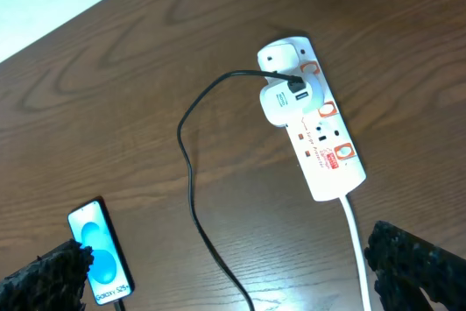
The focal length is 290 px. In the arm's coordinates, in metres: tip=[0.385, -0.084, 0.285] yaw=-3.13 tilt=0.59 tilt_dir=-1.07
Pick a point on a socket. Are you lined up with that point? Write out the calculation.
Socket: at (319, 136)
Going straight down, the gripper lands at: (284, 197)
Error right in the image: about 0.044 m
Error up in the image: about 0.075 m
Image right, in the arm's axes = (cos(yaw), sin(yaw)) = (cos(-3.13), sin(-3.13)) = (-1.000, -0.012)
Image up, in the arm's axes = (-sin(yaw), cos(yaw)) = (0.012, -1.000)
Move = error right * image right + error up * image up = 0.044 * (-1.000, -0.012) + 0.075 * (0.012, -1.000) = (-0.043, -0.076) m
Target = tip + move = (0.385, -0.084) + (-0.043, -0.076) = (0.342, -0.160) m
Length of the move = sqrt((-0.043)^2 + (-0.076)^2) = 0.087 m
Lined up (within 0.02 m)? 0.087 >= 0.02, so no
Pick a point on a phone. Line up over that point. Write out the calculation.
Phone: at (100, 251)
Going straight down, the gripper lands at: (284, 197)
Error right in the image: about -0.290 m
Error up in the image: about -0.096 m
Image right, in the arm's axes = (cos(yaw), sin(yaw)) = (cos(-3.13), sin(-3.13)) = (-1.000, -0.012)
Image up, in the arm's axes = (-sin(yaw), cos(yaw)) = (0.012, -1.000)
Move = error right * image right + error up * image up = -0.290 * (-1.000, -0.012) + (-0.096) * (0.012, -1.000) = (0.289, 0.099) m
Target = tip + move = (0.385, -0.084) + (0.289, 0.099) = (0.674, 0.015) m
Length of the move = sqrt(0.289^2 + 0.099^2) = 0.305 m
Lined up before the move (within 0.02 m)? 0.305 >= 0.02, so no
